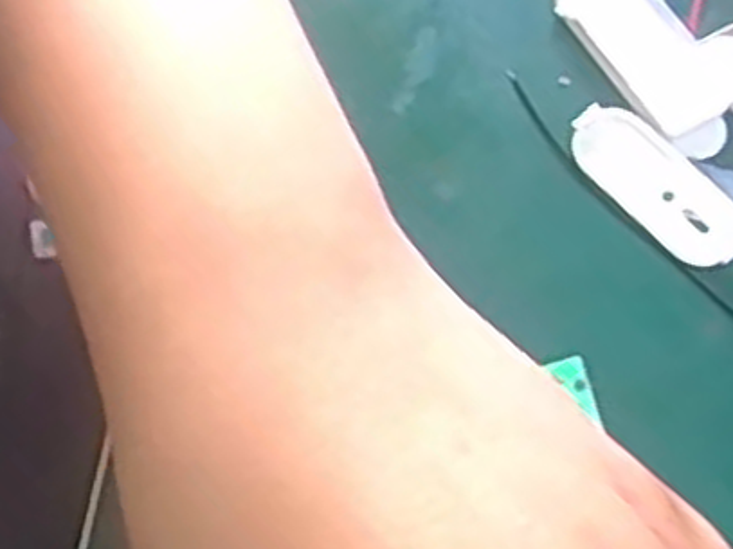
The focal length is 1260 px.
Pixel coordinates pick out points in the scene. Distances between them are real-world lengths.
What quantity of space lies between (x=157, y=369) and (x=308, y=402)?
0.98 inches

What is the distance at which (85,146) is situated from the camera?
0.21 meters

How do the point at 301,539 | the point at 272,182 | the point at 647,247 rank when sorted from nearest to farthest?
the point at 301,539 → the point at 272,182 → the point at 647,247

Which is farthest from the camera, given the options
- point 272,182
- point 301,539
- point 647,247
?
point 647,247

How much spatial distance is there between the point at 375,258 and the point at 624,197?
0.12 meters

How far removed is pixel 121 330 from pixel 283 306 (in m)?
0.03

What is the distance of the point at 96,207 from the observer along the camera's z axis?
209 millimetres

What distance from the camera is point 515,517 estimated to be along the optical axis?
0.645ft

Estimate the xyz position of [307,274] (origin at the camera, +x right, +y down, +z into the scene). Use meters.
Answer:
(-0.010, 0.000, 0.207)

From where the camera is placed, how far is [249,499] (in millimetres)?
190

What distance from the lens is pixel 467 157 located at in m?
0.32

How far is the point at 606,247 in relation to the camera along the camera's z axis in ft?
1.03

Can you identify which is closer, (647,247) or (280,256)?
(280,256)

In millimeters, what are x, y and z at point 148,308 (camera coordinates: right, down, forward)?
(-35, 5, 201)

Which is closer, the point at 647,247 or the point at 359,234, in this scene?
the point at 359,234

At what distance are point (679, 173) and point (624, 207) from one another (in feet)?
0.05

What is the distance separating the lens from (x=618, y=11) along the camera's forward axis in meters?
0.34

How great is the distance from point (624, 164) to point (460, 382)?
0.13 metres

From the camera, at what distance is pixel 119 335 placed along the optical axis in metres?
0.20

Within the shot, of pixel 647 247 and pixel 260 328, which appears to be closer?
pixel 260 328

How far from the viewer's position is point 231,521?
191mm

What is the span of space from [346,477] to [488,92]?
16.2 centimetres

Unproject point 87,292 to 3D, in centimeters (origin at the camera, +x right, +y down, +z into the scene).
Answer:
(-4.7, 0.3, 21.2)
